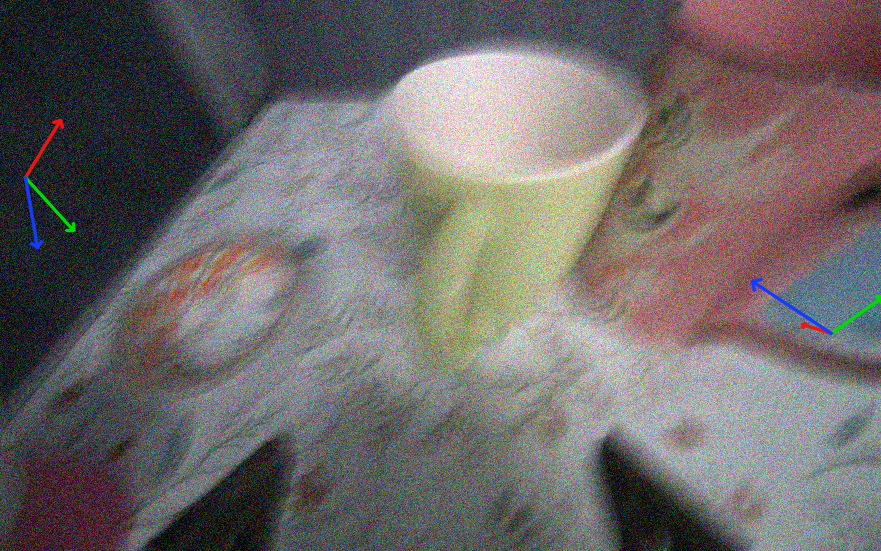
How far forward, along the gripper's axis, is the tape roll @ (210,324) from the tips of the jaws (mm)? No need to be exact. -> about 87 mm
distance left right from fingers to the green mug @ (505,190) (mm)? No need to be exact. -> right 18 mm
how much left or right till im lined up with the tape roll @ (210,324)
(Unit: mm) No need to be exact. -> left 130 mm
